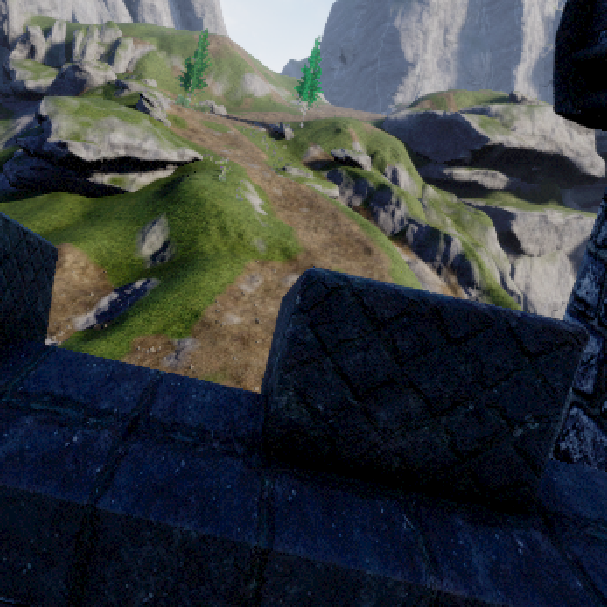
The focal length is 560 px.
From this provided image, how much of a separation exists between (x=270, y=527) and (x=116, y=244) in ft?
119

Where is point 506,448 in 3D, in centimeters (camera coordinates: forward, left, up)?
(297, -96, -68)

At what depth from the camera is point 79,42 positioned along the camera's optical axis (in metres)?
68.8

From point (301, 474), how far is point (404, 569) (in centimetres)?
62

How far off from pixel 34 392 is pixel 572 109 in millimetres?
4931

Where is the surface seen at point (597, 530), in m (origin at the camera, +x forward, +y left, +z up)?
(3.13, -1.42, -1.08)

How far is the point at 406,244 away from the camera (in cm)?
5159

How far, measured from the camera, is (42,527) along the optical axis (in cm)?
231

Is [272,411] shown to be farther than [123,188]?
No

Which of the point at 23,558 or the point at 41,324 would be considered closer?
the point at 23,558

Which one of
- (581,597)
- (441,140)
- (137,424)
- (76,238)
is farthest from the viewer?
(441,140)

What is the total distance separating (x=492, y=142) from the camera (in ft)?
221

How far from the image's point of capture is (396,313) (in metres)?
2.75

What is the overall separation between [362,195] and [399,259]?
16.0 metres

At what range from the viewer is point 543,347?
2819mm

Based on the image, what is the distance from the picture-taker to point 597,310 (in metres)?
5.10

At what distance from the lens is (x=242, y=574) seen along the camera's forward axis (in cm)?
239

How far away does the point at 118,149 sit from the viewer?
41629mm

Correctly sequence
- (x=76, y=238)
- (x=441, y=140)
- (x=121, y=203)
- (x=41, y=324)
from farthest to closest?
(x=441, y=140) → (x=121, y=203) → (x=76, y=238) → (x=41, y=324)

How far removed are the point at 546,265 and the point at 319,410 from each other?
77392mm

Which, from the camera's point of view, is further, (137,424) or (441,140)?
(441,140)

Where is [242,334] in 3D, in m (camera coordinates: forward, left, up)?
(28.41, 3.19, -1.44)

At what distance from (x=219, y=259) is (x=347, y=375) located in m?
32.0
